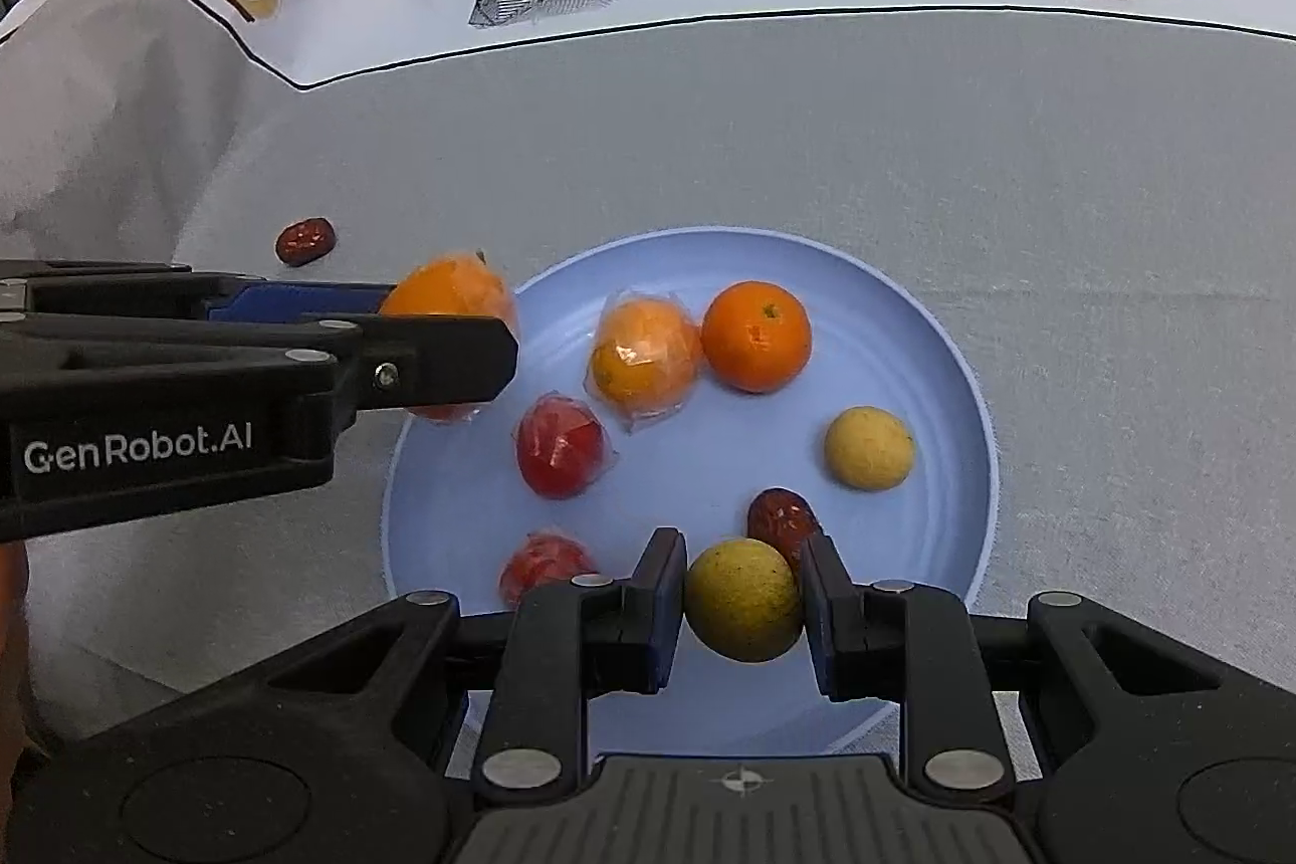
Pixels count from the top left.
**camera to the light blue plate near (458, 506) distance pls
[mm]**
254

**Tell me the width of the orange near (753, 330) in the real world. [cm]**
3.7

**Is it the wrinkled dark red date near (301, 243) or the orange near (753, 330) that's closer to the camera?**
orange

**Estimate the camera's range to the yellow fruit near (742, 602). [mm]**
123

